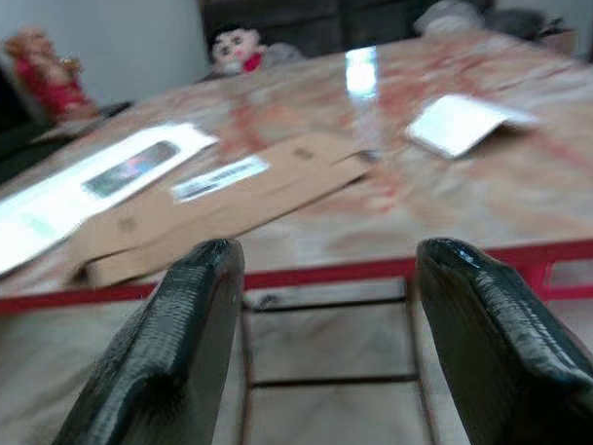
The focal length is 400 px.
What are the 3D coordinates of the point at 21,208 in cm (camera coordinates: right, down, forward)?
(-28.8, -1.4, 41.9)

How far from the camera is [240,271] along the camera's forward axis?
0.102 metres

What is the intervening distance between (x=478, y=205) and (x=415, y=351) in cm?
56.1

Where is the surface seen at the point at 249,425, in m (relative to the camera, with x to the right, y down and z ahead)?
(-0.107, 0.463, 0.907)

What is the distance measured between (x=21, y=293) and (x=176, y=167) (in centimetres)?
22.2

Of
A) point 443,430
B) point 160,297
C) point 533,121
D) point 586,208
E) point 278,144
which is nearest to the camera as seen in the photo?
point 160,297

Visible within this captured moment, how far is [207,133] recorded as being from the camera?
607 mm

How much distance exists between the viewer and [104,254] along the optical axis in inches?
12.81

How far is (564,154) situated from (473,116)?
84 millimetres

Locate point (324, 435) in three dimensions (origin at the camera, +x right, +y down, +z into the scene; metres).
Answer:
(0.061, 0.458, 0.851)

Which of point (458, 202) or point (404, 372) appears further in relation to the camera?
point (404, 372)

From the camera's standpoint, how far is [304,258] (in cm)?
28.9

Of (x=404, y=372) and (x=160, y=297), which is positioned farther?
(x=404, y=372)

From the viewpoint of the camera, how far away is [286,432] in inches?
34.43

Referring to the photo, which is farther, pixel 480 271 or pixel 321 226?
pixel 321 226

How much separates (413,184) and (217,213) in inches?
6.81

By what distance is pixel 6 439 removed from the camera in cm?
102.1

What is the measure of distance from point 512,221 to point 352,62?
0.678m

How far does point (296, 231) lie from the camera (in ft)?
1.053

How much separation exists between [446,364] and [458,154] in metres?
0.307

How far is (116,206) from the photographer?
0.421 metres

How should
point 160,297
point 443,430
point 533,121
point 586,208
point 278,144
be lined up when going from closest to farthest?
point 160,297 → point 586,208 → point 533,121 → point 278,144 → point 443,430

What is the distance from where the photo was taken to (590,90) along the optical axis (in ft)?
1.459
